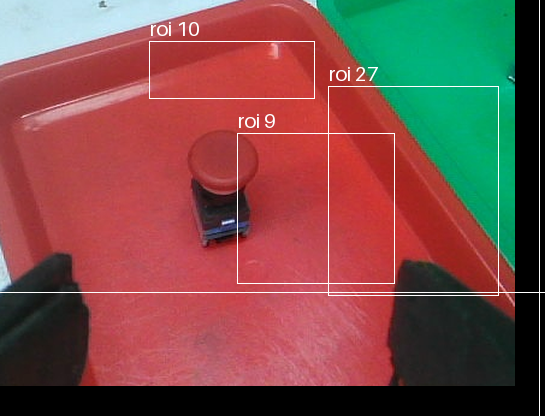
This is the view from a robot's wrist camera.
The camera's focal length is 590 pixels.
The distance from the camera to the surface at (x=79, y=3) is 47.3 cm.
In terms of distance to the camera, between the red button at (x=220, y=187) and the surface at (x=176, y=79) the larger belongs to the surface at (x=176, y=79).
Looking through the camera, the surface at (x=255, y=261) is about 36.7 cm away.
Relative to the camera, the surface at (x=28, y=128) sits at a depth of 40.5 cm.
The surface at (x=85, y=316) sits 10.6 cm from the camera.
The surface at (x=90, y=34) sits 45.7 cm from the camera.
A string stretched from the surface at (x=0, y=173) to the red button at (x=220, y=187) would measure 14.4 cm.
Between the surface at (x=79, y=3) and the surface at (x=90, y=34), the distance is 3.7 cm.
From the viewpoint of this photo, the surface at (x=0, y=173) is 35.5 cm away.
